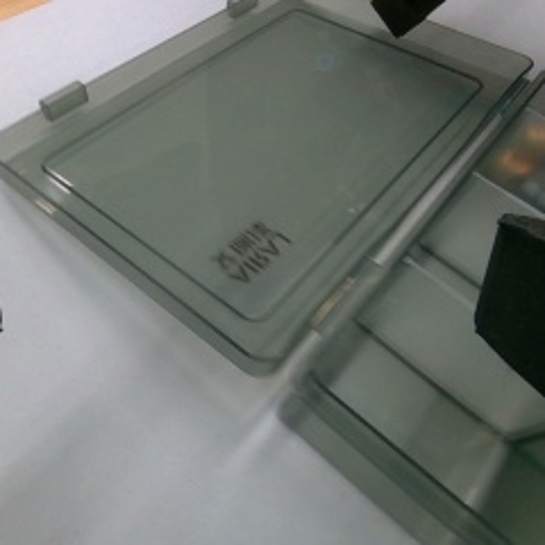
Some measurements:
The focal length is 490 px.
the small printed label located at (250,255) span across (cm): 1.7
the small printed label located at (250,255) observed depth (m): 0.185
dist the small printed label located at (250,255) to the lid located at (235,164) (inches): 1.8
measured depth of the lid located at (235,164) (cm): 20.6
